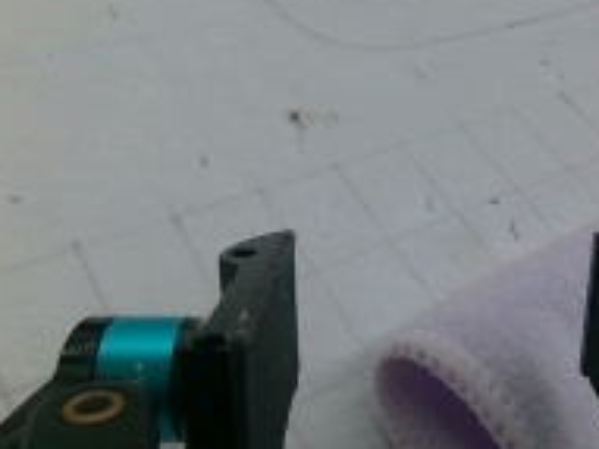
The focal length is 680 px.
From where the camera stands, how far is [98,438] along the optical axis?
0.065 m

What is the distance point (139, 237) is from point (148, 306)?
0.016 meters

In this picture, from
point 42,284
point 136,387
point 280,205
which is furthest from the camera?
point 280,205

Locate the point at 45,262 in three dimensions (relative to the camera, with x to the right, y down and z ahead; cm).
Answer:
(-4.7, 0.7, 13.4)

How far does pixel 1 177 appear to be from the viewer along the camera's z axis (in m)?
0.145

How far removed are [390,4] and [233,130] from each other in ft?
0.252

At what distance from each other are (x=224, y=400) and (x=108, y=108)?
4.23 inches

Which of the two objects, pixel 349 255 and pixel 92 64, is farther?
pixel 92 64

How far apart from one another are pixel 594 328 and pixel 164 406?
0.199ft

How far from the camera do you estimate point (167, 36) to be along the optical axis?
0.182m

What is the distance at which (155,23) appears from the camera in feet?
0.605

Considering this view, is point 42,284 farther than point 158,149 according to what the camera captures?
No

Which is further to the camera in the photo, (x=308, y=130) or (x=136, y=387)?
(x=308, y=130)

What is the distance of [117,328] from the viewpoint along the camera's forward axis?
0.274ft

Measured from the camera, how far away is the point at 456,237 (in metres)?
0.153

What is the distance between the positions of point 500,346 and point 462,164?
0.243 feet

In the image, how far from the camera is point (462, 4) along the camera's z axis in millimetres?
215

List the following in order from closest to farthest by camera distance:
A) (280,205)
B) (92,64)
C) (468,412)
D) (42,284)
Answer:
(468,412) → (42,284) → (280,205) → (92,64)

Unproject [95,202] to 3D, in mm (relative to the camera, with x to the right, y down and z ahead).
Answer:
(-41, -4, 144)

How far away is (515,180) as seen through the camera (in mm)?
167

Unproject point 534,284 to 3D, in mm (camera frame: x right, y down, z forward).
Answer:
(43, 11, 120)

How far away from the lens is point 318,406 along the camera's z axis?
12.2cm

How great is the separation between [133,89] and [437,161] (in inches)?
2.95
